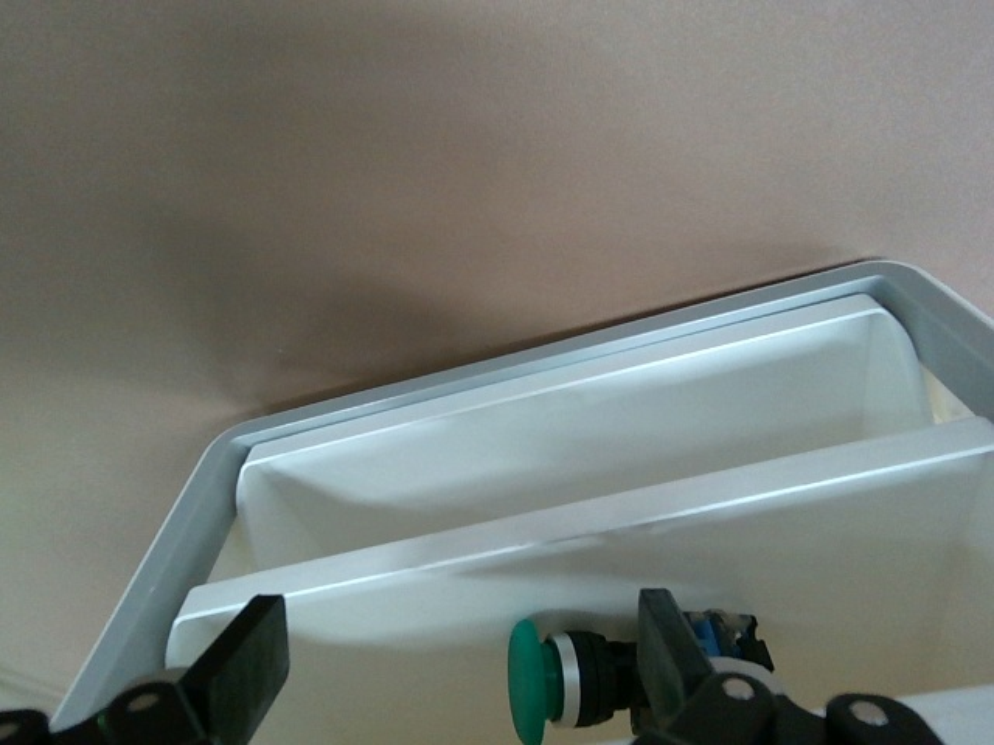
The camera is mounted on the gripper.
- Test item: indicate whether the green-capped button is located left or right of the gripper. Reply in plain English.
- The green-capped button? right.
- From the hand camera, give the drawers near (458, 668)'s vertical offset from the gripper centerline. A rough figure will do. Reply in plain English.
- Estimate: 2 inches down.
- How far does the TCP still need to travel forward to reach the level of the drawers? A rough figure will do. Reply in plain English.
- Looks like 2 inches.
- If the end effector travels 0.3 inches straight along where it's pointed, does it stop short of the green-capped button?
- Yes.
